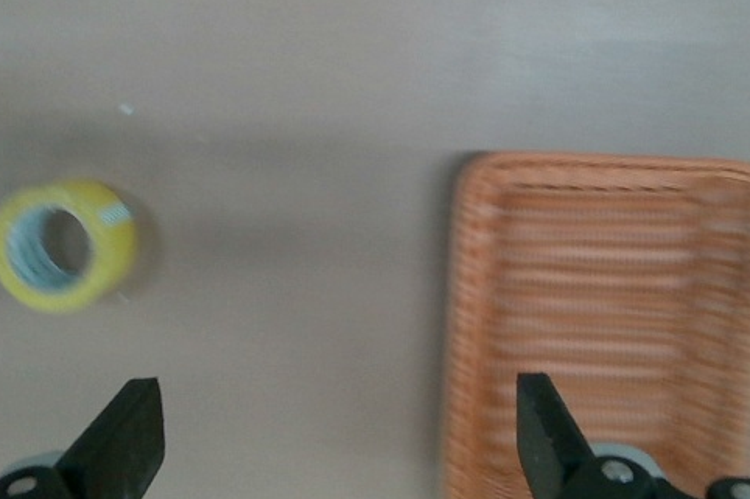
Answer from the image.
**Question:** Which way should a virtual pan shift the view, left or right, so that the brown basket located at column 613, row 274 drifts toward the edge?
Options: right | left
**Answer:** left

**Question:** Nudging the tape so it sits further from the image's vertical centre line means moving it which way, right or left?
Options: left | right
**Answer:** left

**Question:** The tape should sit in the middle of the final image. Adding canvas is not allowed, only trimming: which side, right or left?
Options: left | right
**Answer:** right

